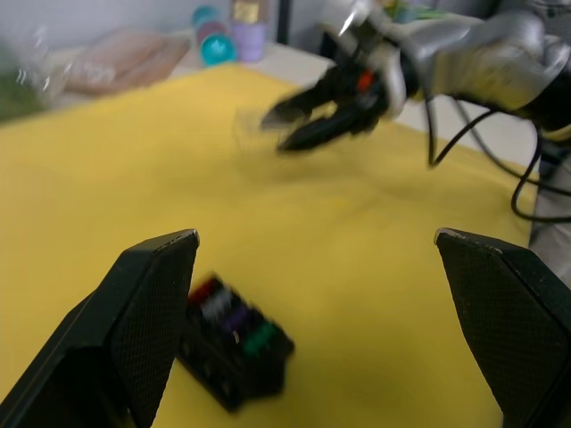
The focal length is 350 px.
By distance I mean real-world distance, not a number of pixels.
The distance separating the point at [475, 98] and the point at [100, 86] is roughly 46.6 centimetres.
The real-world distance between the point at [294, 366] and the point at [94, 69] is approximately 50.6 centimetres.
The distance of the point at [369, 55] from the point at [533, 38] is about 12.6 centimetres.
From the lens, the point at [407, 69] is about 29.4 centimetres away.
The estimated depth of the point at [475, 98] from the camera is 30.8 centimetres.
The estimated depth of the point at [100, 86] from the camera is 49.1 centimetres.
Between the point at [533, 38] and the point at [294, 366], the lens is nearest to the point at [294, 366].
